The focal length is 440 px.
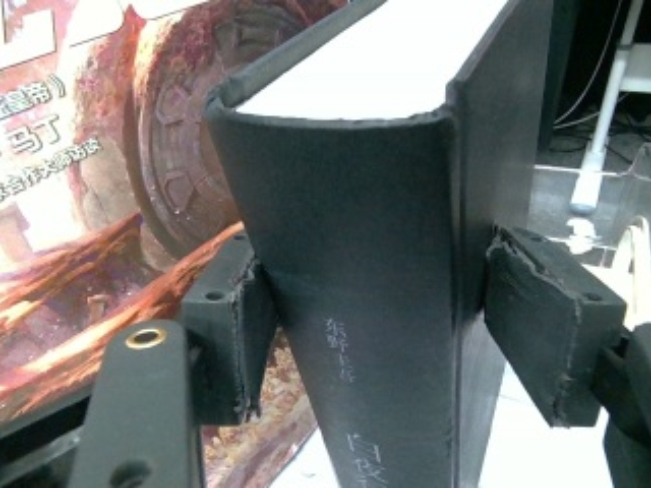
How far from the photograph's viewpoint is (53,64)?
121 mm

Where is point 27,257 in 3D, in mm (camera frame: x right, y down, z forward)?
(-83, 4, 127)

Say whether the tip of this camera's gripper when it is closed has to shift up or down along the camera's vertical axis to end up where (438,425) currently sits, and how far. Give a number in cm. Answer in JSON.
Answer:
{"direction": "down", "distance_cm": 3.1}

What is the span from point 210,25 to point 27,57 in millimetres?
57

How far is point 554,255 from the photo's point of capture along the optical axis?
0.276 feet

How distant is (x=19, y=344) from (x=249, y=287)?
9.2cm

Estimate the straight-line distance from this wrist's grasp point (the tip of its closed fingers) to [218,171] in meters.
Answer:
0.085

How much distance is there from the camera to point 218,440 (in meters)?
0.191

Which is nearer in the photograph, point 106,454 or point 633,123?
point 106,454

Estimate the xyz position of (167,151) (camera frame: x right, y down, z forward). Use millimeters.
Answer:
(-53, -31, 151)

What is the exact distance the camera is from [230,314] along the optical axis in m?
0.072

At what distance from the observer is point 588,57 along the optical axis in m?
1.447

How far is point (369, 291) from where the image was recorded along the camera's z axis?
0.241ft

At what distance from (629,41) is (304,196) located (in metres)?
1.624

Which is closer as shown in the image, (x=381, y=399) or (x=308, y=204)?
(x=308, y=204)

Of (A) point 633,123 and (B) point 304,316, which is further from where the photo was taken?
(A) point 633,123

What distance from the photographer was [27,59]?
11.7 cm

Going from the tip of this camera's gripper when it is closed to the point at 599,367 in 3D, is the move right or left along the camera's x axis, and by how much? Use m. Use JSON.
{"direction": "right", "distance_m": 0.031}

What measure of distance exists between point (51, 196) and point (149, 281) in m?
0.043

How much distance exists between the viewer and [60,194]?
0.130 metres

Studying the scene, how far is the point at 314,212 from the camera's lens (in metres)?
0.068

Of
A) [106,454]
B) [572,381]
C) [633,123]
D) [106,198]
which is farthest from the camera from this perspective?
[633,123]

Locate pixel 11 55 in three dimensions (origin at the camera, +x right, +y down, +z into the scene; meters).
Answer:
(-0.079, -0.047, 0.114)

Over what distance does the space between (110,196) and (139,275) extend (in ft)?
0.095

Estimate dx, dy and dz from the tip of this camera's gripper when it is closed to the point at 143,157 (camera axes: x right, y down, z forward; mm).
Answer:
(-73, -34, 34)

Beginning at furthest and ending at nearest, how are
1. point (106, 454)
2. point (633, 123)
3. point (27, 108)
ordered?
point (633, 123), point (27, 108), point (106, 454)

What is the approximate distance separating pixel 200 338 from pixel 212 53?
115mm
